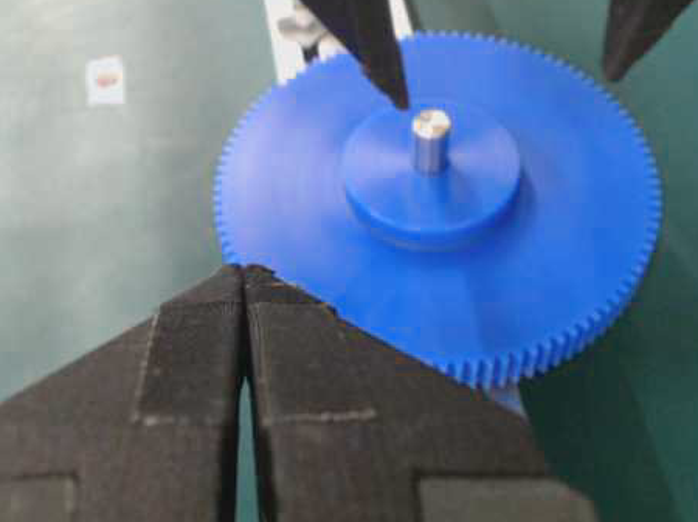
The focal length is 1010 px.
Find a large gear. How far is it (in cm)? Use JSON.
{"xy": [497, 282], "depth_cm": 30.9}
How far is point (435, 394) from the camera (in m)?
0.101
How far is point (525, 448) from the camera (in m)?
0.089
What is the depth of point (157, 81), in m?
0.456
